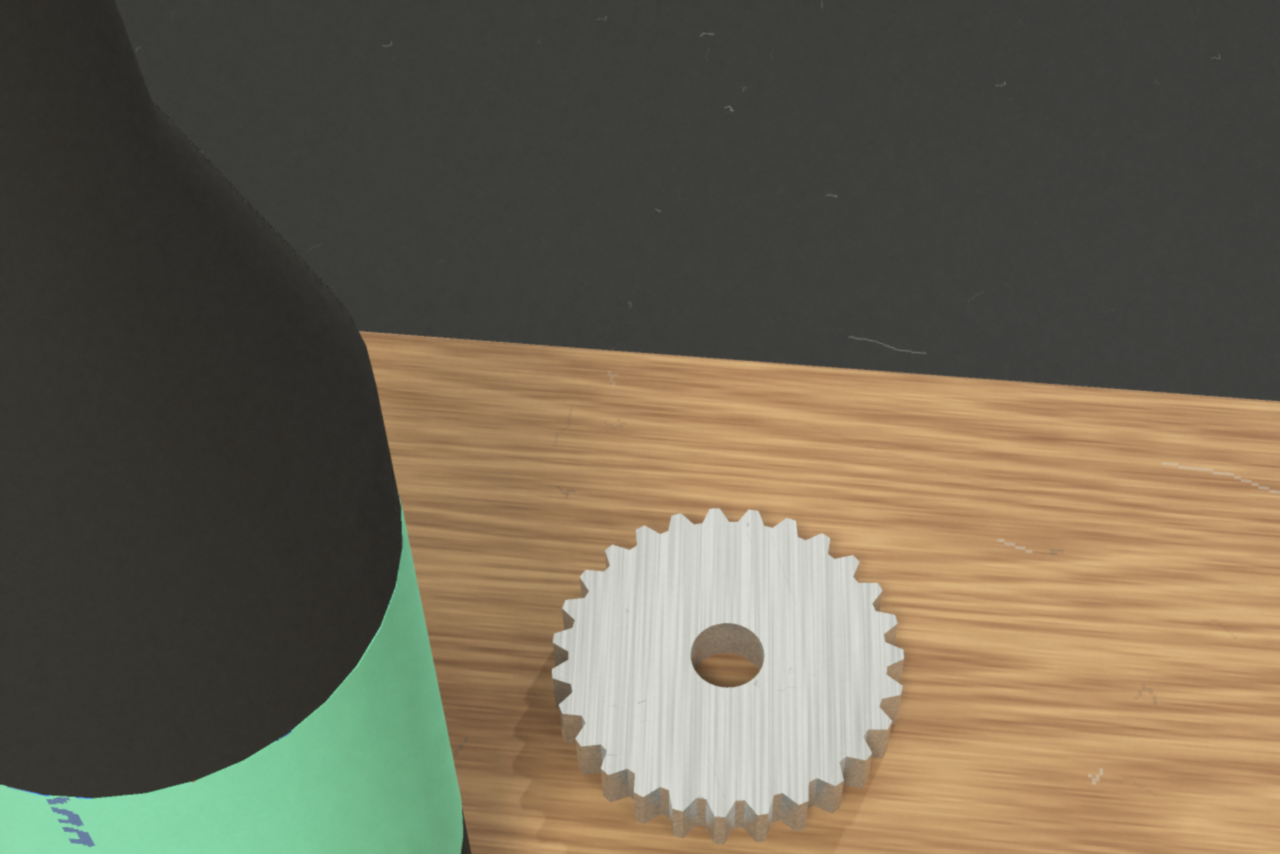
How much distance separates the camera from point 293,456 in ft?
0.650

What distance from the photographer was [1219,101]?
1.281m

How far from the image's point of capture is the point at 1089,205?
1233mm

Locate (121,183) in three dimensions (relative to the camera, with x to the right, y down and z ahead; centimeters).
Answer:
(-4.3, -2.0, 17.3)

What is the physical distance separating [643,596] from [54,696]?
0.533 feet

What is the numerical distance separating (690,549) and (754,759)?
41 mm

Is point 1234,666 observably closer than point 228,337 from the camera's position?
No

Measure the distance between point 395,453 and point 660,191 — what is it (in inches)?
34.67

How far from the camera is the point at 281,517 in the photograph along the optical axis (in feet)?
0.650

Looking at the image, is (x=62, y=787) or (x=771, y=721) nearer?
(x=62, y=787)

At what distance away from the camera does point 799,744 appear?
33.2 centimetres

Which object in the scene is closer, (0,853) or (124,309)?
(124,309)

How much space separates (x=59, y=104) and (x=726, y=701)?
197mm

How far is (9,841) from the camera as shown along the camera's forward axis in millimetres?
230

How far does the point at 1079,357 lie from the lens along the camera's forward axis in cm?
116.7

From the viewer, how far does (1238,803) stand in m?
0.336

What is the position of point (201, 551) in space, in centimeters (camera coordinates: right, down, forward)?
(-4.1, 1.2, 19.3)

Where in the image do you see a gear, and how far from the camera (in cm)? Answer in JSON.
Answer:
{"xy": [704, 727], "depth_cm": 33.4}
